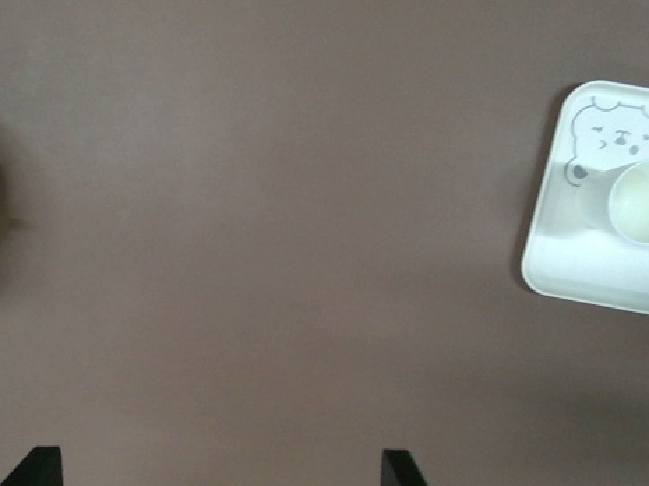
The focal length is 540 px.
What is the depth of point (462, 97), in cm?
55.6
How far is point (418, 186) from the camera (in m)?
0.57
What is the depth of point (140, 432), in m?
0.64
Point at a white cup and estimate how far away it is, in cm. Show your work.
Pixel: (644, 201)
Edge pixels: (629, 165), (647, 243)
Apparent span = sqrt((647 - 629)^2 + (243 - 165)^2) = 80 px
Real span ≈ 7.2 cm
Distance = focal length * real span / apparent span = 540 * 7.2 / 80 = 48.6 cm
